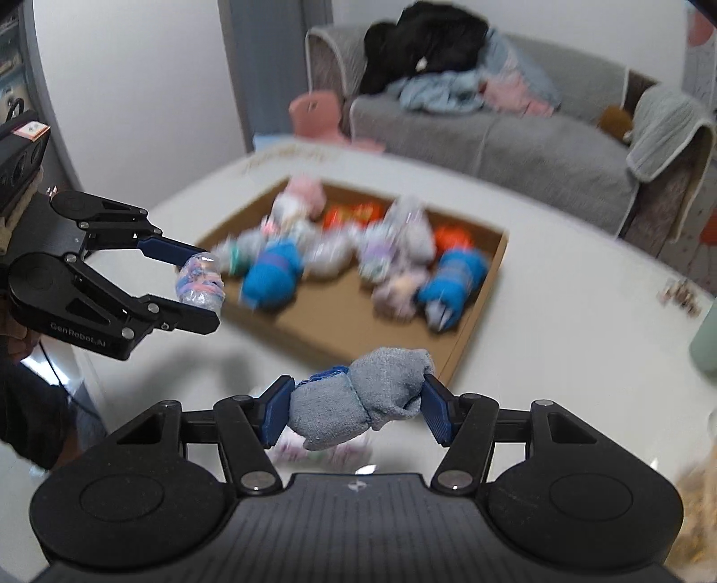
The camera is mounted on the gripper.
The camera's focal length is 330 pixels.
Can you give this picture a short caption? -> A gripper holds a soft grey bundle above a white table while another gripper works beside it.
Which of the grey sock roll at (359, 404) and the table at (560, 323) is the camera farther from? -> table
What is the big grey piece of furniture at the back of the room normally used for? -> Sitting or lounging on.
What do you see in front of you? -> I see my gripper holding a grey fabric bundle over a white table, with a shallow brown box of colourful rolled bundles, a second black gripper on the left holding a small bundle, and a grey sofa with clothes piled on it in the background.
